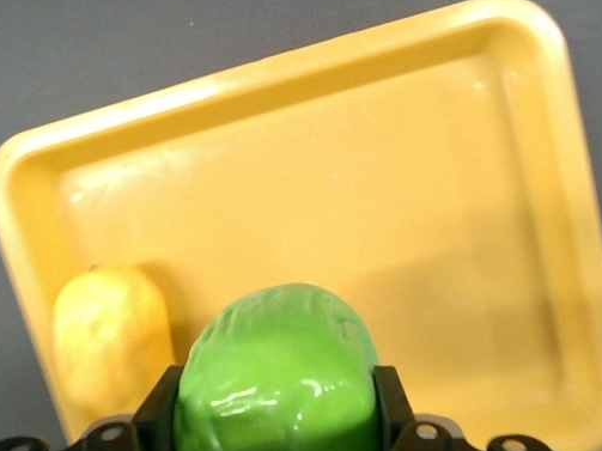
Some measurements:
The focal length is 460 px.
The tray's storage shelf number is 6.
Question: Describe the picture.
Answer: A glossy green rounded object sits between black gripper fingers, with a yellow oblong object to its left and a yellow tray behind.

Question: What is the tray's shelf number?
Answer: The tray's shelf number is 6.

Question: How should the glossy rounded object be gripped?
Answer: Firmly around its sides

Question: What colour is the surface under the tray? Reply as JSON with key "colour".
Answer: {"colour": "grey"}

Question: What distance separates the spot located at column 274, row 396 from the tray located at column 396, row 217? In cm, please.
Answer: Somewhere around 17.7cm.

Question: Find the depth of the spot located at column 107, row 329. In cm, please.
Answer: 24.2cm.

